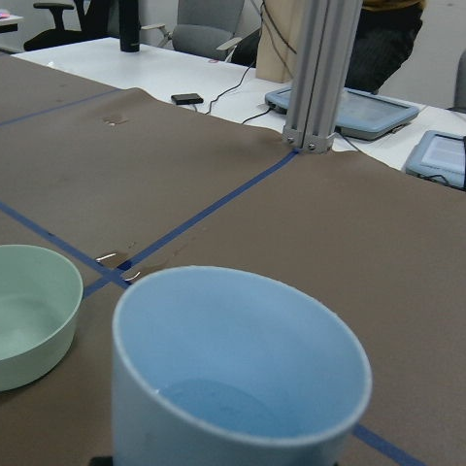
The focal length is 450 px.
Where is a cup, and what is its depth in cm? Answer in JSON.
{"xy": [238, 371], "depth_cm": 16.3}
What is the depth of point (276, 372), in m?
0.16
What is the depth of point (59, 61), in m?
1.18
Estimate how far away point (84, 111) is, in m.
0.73
